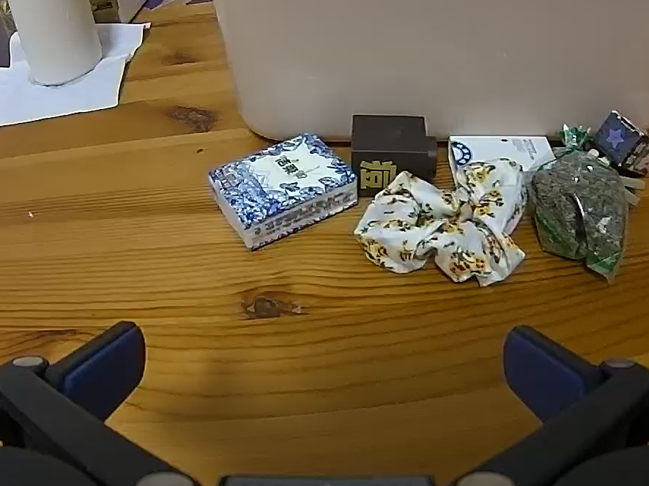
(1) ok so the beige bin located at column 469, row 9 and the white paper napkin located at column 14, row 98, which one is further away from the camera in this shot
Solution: the white paper napkin
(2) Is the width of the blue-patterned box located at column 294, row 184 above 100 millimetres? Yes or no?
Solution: no
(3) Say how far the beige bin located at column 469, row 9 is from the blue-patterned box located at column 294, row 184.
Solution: 124 millimetres
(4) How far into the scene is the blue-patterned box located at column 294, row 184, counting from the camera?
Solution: 274 millimetres
